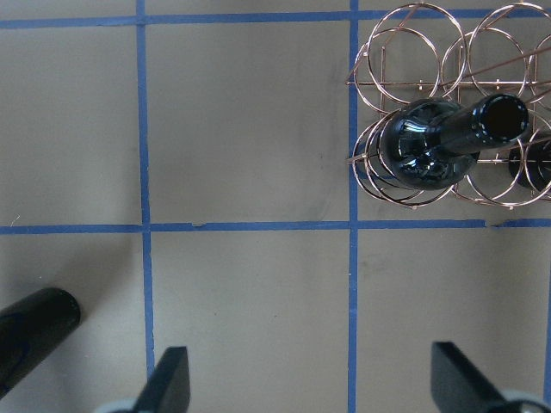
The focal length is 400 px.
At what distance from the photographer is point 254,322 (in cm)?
47.8

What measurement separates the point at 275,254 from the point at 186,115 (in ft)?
0.629

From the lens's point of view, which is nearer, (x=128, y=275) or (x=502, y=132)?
(x=502, y=132)

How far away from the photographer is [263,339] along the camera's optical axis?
48.0 centimetres

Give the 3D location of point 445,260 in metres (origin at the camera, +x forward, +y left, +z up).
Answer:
(0.469, -0.194, -0.067)

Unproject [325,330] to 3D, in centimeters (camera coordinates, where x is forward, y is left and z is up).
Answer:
(47.8, -5.4, -15.3)

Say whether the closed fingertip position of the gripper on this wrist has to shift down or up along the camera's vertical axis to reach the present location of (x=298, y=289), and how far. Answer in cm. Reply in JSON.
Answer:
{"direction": "down", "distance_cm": 4.2}

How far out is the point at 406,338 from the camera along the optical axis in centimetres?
47.7

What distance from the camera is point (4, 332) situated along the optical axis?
35.9cm

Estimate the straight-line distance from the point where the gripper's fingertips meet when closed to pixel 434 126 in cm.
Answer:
18.4

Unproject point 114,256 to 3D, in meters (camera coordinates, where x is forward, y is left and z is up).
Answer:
(0.474, 0.199, -0.063)

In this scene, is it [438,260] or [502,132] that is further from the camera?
[438,260]

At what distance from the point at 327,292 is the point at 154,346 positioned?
0.220 meters

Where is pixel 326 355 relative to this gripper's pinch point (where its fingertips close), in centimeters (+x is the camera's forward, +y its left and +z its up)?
(32.1, -4.5, -12.4)

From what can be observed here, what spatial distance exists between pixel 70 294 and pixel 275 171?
0.940 ft

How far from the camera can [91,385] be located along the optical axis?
48.8 centimetres

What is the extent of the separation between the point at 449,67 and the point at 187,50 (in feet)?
0.982

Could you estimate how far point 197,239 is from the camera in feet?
1.545

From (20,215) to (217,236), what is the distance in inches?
9.31

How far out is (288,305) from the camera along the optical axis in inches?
18.73

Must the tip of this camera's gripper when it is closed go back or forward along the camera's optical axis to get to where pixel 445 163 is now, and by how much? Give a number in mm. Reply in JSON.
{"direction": "forward", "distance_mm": 126}

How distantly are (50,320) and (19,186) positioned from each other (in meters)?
0.166

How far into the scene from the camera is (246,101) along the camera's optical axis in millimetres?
457

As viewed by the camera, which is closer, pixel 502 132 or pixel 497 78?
pixel 502 132

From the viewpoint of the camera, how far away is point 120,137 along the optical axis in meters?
0.462
